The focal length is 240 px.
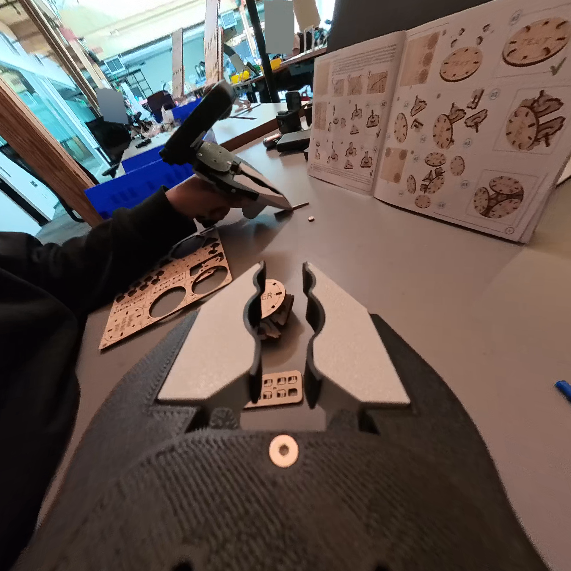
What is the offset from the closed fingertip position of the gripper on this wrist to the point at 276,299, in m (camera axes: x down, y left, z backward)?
(0.028, 0.008, -0.065)

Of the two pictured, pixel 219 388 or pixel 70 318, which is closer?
pixel 219 388

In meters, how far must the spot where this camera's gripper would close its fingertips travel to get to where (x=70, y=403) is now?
0.266

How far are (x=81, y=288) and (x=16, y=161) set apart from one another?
2.269 m

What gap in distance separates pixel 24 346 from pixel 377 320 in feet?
1.091

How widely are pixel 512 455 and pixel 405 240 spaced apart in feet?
0.654

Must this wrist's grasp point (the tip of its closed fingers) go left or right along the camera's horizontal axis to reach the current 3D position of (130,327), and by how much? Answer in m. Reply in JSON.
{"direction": "left", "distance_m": 0.194}

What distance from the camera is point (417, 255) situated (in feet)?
0.812

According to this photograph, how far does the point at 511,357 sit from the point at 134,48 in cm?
709.5

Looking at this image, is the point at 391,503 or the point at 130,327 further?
the point at 130,327

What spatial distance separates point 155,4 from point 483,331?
22.834 feet

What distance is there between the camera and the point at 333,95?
0.362 metres

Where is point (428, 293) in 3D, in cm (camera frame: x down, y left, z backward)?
(0.7, -12.7, -21.3)

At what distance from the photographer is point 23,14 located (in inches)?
155.53

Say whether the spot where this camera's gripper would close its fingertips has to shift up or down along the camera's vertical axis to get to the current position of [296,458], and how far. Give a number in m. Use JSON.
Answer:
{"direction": "down", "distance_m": 0.051}

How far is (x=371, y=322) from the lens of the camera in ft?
0.292

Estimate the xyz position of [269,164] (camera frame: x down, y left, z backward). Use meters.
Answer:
(-0.300, 0.039, -0.592)

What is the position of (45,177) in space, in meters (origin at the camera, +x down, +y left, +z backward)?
(-0.675, 1.495, -1.492)

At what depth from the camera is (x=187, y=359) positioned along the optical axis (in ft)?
0.243

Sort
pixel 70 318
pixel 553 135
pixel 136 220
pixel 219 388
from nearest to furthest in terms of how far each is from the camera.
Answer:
pixel 219 388
pixel 553 135
pixel 70 318
pixel 136 220

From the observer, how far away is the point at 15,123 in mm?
1321

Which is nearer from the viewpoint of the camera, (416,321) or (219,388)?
(219,388)

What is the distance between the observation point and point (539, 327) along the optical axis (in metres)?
0.168

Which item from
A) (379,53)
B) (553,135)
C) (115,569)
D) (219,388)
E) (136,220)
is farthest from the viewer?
(136,220)

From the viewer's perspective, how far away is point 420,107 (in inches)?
10.15

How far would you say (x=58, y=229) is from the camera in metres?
3.708

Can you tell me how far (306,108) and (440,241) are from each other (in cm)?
63.7
